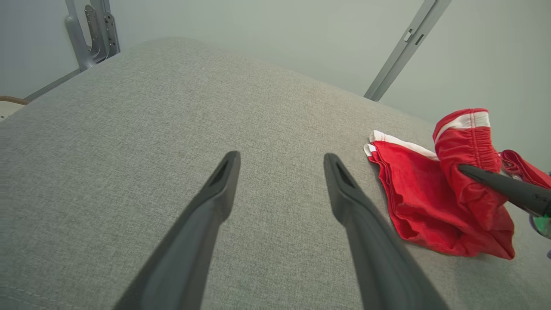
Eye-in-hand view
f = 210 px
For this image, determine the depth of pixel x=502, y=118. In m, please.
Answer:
around 0.682 metres
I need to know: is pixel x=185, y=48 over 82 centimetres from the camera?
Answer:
no
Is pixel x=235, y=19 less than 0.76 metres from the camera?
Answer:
yes
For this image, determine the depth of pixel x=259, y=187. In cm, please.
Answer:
around 21.0 centimetres
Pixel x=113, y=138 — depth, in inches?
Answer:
around 7.9 inches
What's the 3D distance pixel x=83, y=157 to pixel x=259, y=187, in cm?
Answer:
around 16.2 centimetres
